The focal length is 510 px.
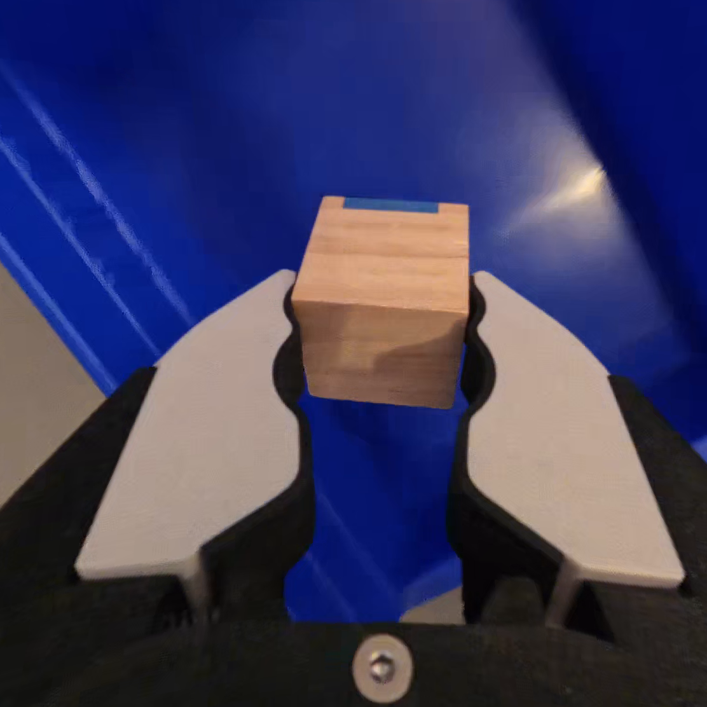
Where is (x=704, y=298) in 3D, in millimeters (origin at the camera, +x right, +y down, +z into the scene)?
(158, -25, 217)

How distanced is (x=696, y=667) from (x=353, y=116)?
8.79 inches

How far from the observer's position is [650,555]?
6.4 centimetres

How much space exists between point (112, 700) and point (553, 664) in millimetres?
41

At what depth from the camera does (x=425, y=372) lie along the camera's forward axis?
12.3 centimetres

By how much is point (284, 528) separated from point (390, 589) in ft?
0.636

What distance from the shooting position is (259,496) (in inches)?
2.87

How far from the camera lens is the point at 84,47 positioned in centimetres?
21.0

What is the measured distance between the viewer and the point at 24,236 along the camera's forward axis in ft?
0.554

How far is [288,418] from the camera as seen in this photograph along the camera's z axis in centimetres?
8.4

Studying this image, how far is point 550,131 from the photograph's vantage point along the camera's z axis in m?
0.212

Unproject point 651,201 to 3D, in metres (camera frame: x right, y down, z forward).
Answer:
(0.133, -0.068, 0.213)

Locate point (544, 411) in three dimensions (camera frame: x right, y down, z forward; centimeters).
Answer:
(3.2, 0.9, 8.4)

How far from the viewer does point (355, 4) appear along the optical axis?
207 millimetres

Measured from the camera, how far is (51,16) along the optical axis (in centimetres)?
18.7
